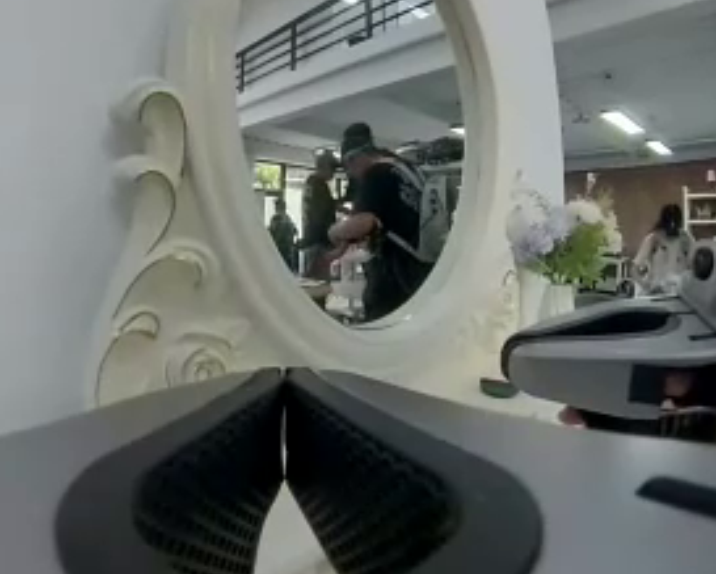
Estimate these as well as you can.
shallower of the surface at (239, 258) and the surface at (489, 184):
surface at (239, 258)
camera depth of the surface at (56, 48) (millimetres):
222
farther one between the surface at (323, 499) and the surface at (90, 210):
surface at (90, 210)
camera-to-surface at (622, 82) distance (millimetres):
3358
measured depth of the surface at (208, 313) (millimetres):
326
